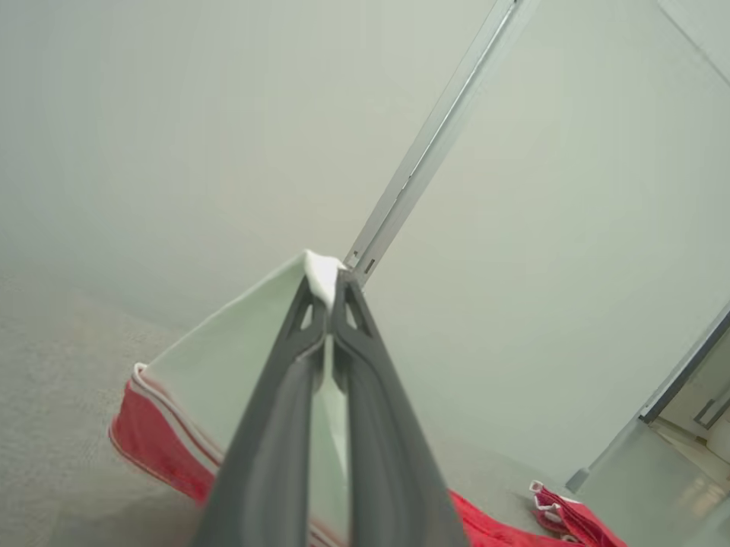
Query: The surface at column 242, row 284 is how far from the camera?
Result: 742 millimetres
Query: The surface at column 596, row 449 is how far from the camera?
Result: 1222 millimetres
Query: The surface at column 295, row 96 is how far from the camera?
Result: 639 millimetres
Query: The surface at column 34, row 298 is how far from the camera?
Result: 296 millimetres
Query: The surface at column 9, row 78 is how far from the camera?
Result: 507 millimetres
